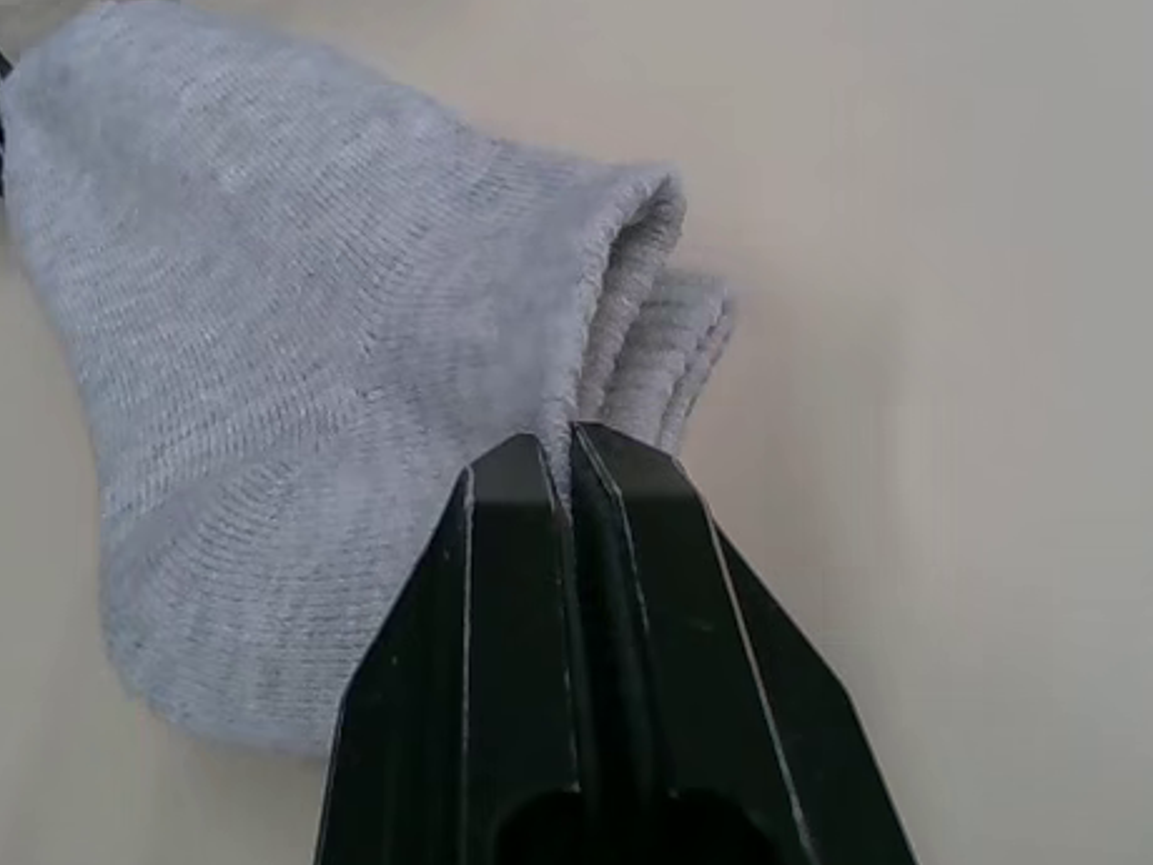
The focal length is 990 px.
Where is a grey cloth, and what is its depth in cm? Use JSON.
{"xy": [314, 289], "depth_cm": 14.8}
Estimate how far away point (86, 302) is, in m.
0.180
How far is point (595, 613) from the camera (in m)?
0.071
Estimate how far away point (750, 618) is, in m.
0.067
